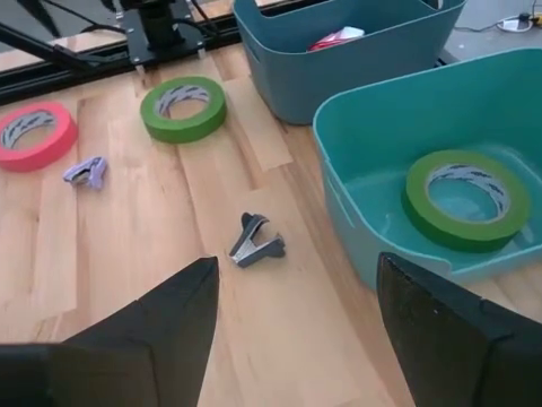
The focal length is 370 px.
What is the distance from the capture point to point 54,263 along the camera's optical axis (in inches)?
15.62

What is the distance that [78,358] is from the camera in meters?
0.038

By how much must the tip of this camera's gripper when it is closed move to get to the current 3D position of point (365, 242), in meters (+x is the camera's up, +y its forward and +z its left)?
(-0.011, 0.171, -0.063)

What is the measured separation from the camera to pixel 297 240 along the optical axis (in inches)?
15.38

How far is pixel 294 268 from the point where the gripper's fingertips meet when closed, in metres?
0.266

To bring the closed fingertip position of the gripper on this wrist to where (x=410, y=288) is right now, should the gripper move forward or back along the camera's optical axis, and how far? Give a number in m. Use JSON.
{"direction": "back", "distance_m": 0.024}

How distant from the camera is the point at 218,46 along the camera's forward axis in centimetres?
64.3

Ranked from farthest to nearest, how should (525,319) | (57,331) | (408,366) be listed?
(57,331), (408,366), (525,319)

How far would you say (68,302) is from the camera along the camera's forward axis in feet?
1.207

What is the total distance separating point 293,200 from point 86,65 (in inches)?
17.09

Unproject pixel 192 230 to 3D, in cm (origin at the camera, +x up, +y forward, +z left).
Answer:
(-3.0, 41.0, 8.8)

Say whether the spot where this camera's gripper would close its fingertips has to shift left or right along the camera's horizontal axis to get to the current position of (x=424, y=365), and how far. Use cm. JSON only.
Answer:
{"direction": "right", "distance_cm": 2.5}

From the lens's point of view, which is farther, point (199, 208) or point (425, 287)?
point (199, 208)

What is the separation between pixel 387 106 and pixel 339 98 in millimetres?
57

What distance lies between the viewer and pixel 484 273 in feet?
1.004

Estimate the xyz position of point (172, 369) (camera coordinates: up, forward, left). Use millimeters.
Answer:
(-30, 66, 18)

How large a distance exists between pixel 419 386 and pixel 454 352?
0.061 ft

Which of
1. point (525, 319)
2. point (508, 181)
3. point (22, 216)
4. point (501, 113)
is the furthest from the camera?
point (22, 216)

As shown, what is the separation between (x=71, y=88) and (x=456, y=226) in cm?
61.0

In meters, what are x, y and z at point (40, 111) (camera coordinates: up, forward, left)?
(0.138, 0.539, 0.345)

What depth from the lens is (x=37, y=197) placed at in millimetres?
460

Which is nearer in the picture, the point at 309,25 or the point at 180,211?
the point at 180,211

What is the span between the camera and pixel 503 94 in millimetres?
395

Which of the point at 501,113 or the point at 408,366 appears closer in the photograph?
the point at 408,366

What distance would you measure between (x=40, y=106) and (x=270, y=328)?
18.94 inches

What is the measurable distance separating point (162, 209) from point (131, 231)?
0.042 m

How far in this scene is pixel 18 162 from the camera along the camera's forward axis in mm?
477
